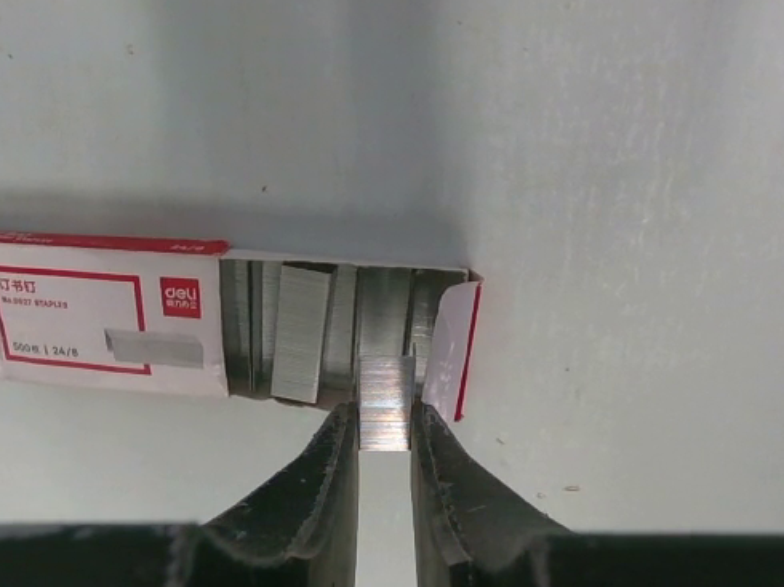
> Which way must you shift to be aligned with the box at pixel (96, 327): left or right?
left
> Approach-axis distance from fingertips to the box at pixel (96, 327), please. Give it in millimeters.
20 mm
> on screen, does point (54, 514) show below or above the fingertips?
below
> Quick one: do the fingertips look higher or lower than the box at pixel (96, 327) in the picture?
lower
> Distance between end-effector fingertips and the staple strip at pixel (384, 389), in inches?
0.4 in
